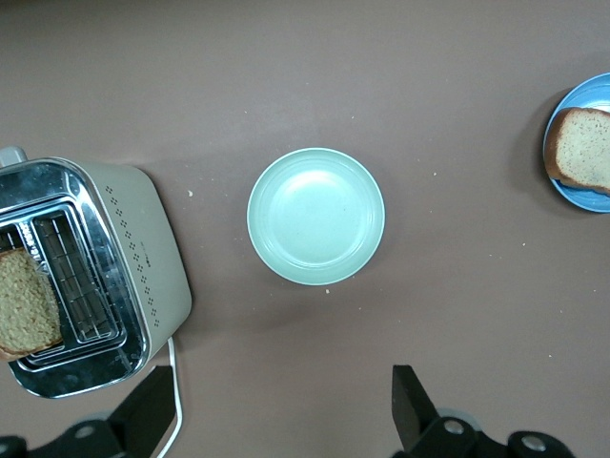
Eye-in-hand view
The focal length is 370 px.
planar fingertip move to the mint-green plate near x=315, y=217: 0.8 inches to the right, then 2.0 inches up
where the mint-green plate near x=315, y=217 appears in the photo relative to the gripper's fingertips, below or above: above
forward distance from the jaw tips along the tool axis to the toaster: 10.5 inches
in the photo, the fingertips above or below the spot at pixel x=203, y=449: above
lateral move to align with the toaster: 7.1 inches to the left
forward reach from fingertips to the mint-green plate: 15.5 inches
